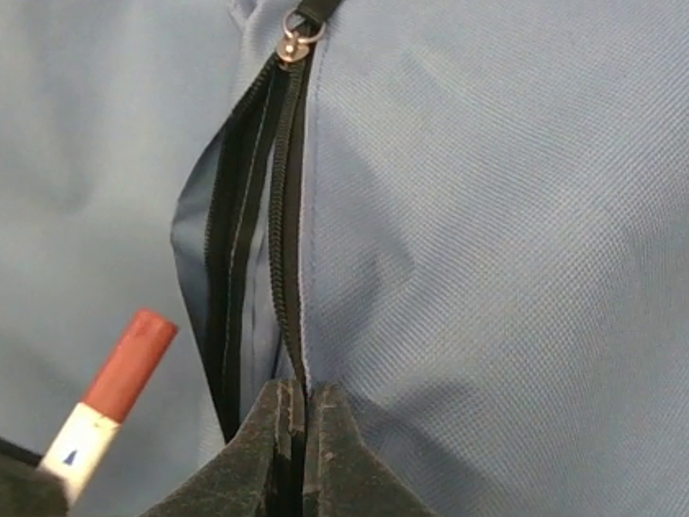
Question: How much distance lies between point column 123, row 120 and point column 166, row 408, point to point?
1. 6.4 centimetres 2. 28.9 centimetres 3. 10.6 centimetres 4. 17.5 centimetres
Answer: 3

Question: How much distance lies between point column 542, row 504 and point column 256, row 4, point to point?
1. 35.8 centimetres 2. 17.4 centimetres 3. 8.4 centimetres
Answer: 2

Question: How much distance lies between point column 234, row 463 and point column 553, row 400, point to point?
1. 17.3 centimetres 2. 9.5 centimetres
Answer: 2

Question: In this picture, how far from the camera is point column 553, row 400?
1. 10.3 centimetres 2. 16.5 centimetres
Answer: 2

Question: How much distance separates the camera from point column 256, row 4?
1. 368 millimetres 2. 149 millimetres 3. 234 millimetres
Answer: 3

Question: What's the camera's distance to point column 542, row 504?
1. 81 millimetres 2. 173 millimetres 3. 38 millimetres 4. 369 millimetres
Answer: 2

